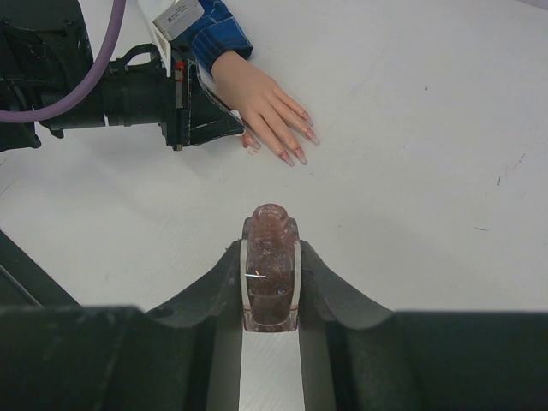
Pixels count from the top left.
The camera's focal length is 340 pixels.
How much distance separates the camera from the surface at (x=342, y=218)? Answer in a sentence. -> Relative to the camera, the surface at (x=342, y=218) sits at a depth of 0.400 metres.
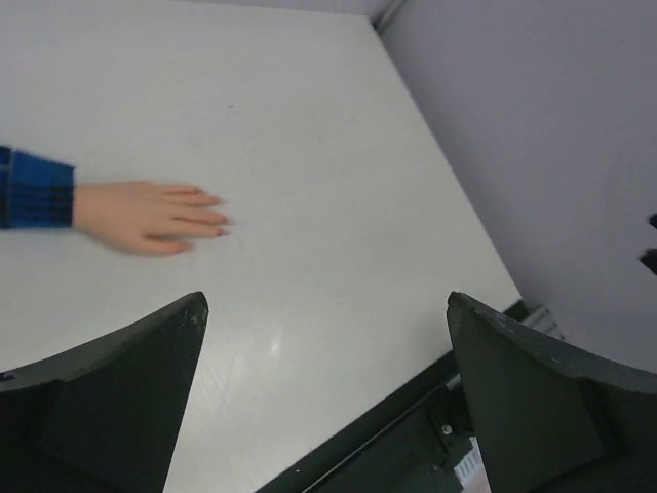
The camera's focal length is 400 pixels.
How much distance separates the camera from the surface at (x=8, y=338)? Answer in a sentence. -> Relative to the camera, the surface at (x=8, y=338) sits at a depth of 0.385 metres.
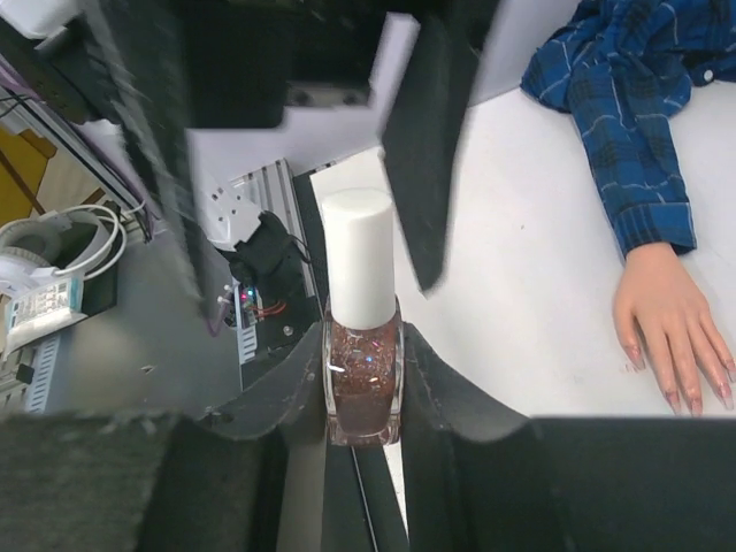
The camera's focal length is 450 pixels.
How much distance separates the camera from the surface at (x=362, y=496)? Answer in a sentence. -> Relative to the camera, the surface at (x=362, y=496) sits at a depth of 0.482 metres.
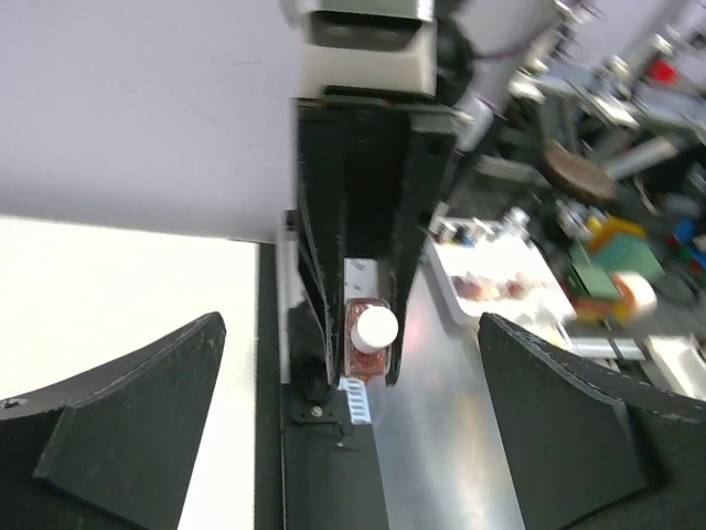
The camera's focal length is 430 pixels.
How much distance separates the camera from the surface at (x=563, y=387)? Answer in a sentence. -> Relative to the camera, the surface at (x=563, y=387) sits at a depth of 0.090 metres.
